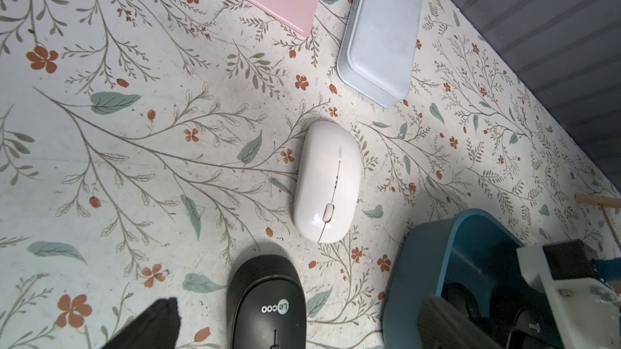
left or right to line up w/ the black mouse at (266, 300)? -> left
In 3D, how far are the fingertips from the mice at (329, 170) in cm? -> 14.4
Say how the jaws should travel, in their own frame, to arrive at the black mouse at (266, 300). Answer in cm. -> left by 2.1 / down by 7.4 / forward by 6.0
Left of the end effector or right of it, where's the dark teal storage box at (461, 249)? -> right
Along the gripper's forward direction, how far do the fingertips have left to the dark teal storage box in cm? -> 16.7
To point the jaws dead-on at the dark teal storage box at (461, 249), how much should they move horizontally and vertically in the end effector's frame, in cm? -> right by 19.7 / down by 13.2
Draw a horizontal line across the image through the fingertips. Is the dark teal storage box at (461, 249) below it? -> no
